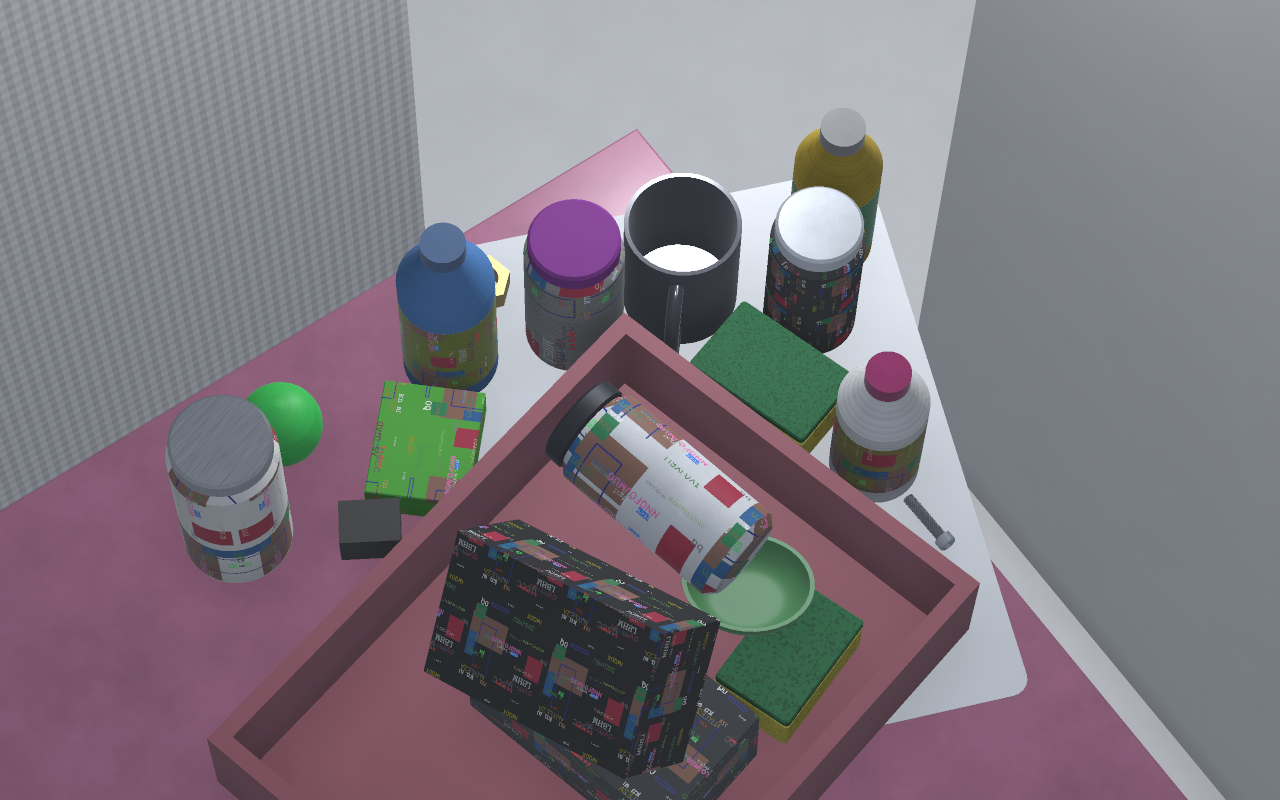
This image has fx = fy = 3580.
- Need depth of the sponge @ (x=791, y=665) from the camera. [feet] Number only.
= 7.5
- Need depth of the spot at pixel (x=477, y=342) from the camera. [feet] Number only.
= 7.8
- Need depth of the bolt @ (x=930, y=523) from the camera. [feet] Number only.
= 7.8
- Need depth of the block @ (x=368, y=527) from the camera. [feet] Number only.
= 7.7
- Need depth of the bowl @ (x=761, y=593) from the camera. [feet] Number only.
= 7.6
